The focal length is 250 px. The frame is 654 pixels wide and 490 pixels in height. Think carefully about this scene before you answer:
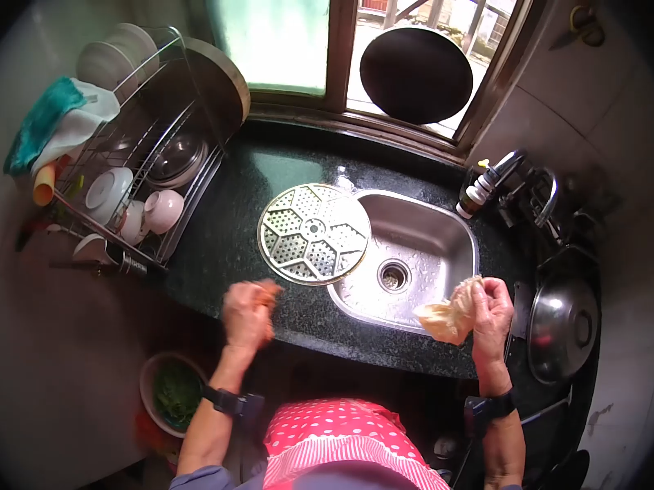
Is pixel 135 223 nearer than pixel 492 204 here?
Yes

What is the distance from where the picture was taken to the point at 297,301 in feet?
1.767

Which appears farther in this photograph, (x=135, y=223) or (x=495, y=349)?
(x=135, y=223)

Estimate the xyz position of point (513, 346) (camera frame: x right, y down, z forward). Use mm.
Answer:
(507, 263, 499)

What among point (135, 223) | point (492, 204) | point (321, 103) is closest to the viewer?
point (135, 223)

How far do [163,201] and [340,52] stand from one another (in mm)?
536

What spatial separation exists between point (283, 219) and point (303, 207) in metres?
0.060

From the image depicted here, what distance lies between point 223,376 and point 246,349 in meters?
0.060

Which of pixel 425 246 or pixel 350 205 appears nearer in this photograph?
pixel 350 205

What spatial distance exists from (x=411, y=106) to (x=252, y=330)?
0.695 meters

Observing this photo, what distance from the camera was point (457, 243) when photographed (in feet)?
2.246

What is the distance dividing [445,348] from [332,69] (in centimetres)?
72.3

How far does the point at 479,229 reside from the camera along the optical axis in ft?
2.114

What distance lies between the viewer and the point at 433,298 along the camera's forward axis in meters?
0.719

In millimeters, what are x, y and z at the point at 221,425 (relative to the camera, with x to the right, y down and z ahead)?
(-158, 271, 283)

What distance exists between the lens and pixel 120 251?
1.198 ft

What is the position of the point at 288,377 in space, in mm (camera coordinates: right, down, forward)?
(-175, 615, 1049)

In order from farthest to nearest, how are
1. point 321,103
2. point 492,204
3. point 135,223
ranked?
point 492,204 → point 321,103 → point 135,223

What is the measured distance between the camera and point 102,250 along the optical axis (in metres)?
0.307

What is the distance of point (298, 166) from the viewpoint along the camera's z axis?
0.688m

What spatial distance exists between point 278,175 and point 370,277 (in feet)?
1.306

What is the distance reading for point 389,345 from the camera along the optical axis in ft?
1.680

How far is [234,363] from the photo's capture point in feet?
1.125
